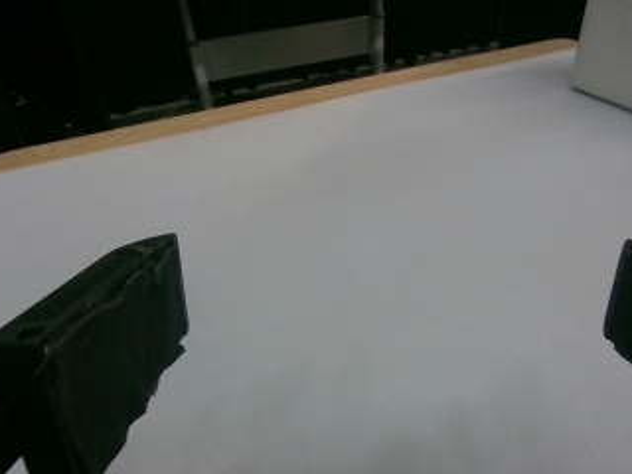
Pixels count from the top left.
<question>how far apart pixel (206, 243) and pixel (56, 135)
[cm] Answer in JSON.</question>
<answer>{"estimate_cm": 165.9}</answer>
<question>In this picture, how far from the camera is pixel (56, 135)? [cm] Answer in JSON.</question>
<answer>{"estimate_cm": 164.1}</answer>
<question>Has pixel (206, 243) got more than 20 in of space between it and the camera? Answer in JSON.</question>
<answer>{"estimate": false}</answer>
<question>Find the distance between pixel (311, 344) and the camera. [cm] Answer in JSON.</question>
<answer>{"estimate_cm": 20.9}</answer>
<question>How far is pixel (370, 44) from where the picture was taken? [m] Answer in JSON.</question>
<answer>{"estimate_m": 1.829}</answer>
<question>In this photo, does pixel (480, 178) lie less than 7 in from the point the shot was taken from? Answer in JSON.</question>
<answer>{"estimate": false}</answer>
